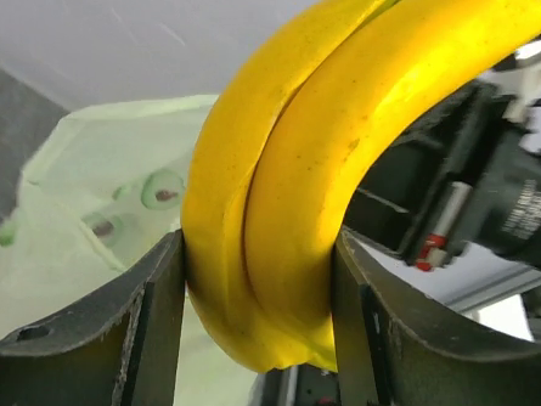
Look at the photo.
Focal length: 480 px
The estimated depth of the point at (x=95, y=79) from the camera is 64.5 cm.
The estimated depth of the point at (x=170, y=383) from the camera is 11.9 cm.
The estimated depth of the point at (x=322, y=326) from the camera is 14.7 cm.
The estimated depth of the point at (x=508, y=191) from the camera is 23.9 cm.
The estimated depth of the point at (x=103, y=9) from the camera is 57.3 cm.
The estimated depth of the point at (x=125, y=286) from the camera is 9.9 cm.
